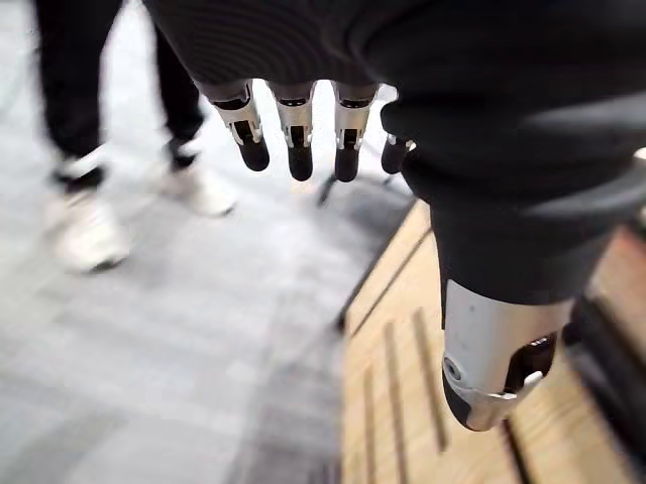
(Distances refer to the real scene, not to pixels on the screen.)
A straight line from the spot at pixel (306,123) to the spot at pixel (272,242) would be 973 millimeters long.
Measured from the camera, the spot at pixel (428,130) is 64 millimeters away.
Relative to the camera, the spot at pixel (26,220) sits at a depth of 791 millimeters.
The spot at pixel (306,123) appears at a camera distance of 145 millimeters.
